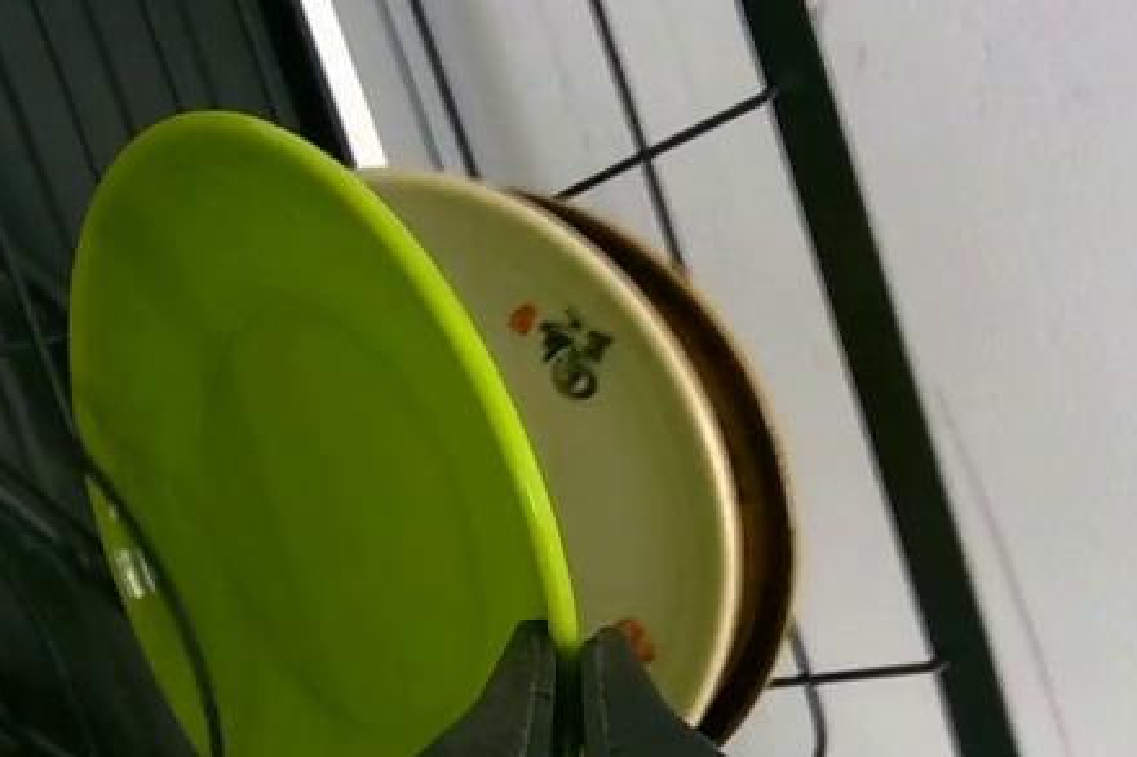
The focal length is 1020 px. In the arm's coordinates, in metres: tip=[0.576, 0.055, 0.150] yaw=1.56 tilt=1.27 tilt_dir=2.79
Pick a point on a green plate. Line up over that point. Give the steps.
Green plate: pixel (295, 412)
Where the gripper would land: (238, 695)
Error right in the image ≈ -0.016 m, ignoring height (the point only appears right of the landing spot because of the viewpoint)
Error up in the image ≈ 0.047 m
Image right, in the arm's axes = (cos(yaw), sin(yaw)) = (cos(1.56), sin(1.56)) = (0.011, 1.000)
Image up, in the arm's axes = (-sin(yaw), cos(yaw)) = (-1.000, 0.011)
Move = error right × image right + error up × image up = -0.016 × (0.011, 1.000) + 0.047 × (-1.000, 0.011) = (-0.047, -0.015) m
Target = tip + move = (0.576, 0.055) + (-0.047, -0.015) = (0.529, 0.040) m
Distance to move = √((-0.047)² + (-0.015)²) = 0.049 m
Lined up before the move (within 0.02 m)? 0.049 ≥ 0.02, so no
